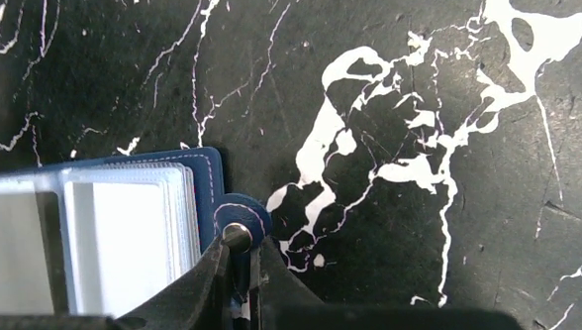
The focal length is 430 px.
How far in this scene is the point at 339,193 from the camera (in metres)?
0.150

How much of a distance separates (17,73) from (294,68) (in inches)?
5.40

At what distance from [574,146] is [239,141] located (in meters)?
0.106

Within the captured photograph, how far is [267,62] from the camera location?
0.155 m

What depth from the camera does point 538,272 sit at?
0.132 metres

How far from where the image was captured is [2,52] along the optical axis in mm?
198

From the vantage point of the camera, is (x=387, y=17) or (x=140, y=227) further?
(x=140, y=227)

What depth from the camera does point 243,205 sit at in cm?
15.3

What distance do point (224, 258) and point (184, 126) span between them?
70mm

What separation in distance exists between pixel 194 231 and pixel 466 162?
0.097 meters

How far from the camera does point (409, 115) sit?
0.141m

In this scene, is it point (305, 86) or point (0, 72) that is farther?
point (0, 72)

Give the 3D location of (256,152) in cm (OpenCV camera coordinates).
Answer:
(-1.3, -0.5, 15.9)

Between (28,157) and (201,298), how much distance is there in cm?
15.9

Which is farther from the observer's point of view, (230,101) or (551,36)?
(230,101)

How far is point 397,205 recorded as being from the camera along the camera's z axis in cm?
14.4

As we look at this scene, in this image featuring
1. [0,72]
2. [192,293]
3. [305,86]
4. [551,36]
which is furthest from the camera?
[0,72]

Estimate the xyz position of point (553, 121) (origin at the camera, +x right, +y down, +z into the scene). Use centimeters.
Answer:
(7.5, -1.2, 12.8)

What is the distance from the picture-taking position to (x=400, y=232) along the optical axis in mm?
145

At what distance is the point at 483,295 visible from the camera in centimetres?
13.4

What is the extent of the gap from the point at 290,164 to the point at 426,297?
65 millimetres

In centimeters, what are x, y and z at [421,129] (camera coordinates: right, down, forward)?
(4.1, -1.1, 14.0)

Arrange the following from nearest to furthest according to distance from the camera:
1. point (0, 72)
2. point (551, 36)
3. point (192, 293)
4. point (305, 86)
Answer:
point (192, 293)
point (551, 36)
point (305, 86)
point (0, 72)
